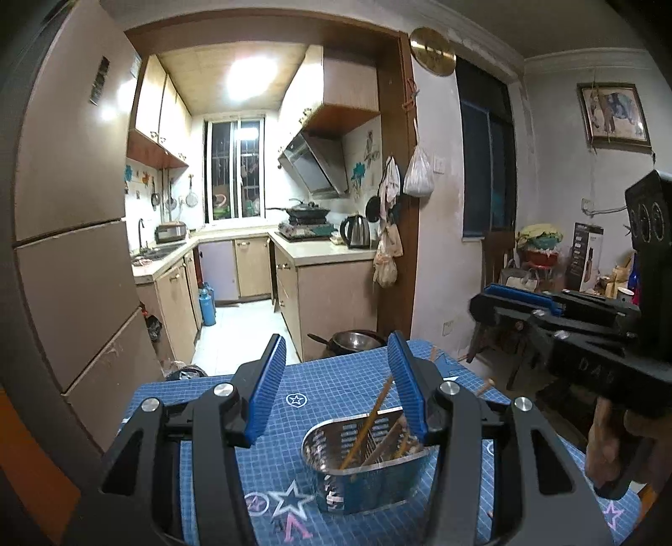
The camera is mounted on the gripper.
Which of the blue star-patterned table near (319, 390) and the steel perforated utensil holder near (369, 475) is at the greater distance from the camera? blue star-patterned table
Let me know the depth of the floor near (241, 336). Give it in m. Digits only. 2.113
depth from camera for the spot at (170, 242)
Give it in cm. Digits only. 228.6
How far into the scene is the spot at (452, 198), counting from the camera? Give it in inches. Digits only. 51.5
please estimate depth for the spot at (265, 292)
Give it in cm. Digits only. 284.1
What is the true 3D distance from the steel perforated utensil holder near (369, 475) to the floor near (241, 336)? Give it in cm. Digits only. 212.6
